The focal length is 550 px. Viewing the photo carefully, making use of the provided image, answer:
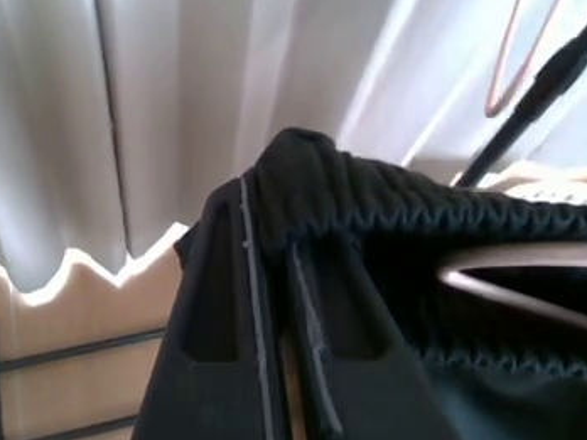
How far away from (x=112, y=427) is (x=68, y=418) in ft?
0.305

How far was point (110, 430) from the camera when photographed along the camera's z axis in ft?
3.502

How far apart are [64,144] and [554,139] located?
1.158 m

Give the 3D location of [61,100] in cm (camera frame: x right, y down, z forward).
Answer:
(-34.8, -18.0, 78.7)

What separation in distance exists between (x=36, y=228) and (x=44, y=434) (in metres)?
0.412

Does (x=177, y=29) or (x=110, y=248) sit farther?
(x=110, y=248)

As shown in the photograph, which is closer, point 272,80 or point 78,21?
point 78,21

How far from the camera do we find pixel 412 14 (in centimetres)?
92.8

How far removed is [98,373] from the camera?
113.1 centimetres

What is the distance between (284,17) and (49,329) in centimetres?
82.4

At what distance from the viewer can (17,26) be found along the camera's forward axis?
2.195 ft

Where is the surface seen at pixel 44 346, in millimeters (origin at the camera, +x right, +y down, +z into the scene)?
(-541, 275, 1135)

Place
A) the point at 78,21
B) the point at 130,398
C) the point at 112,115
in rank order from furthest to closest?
1. the point at 130,398
2. the point at 112,115
3. the point at 78,21

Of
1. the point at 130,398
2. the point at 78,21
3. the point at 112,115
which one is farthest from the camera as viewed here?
the point at 130,398

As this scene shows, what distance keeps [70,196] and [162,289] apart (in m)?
0.364

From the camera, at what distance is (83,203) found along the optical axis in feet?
3.310

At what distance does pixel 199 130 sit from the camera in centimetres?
99.1

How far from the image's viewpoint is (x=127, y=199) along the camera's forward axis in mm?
1048

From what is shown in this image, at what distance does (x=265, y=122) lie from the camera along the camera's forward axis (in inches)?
41.17

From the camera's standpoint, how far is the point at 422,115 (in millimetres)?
1179

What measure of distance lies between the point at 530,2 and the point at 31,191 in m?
0.910

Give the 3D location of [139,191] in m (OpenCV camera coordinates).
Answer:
(-0.304, -0.056, 1.049)
